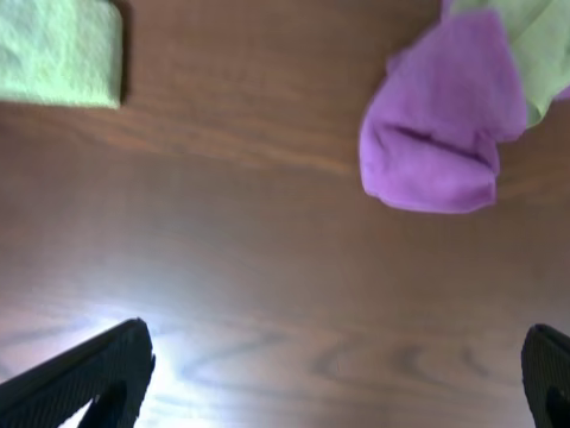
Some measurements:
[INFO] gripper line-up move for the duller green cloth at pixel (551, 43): Right 22.8 centimeters, then up 6.6 centimeters
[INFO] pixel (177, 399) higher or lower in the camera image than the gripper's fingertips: Lower
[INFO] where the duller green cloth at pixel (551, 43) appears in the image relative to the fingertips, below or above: Above
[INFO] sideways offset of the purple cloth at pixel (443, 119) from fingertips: Right 11.1 centimeters
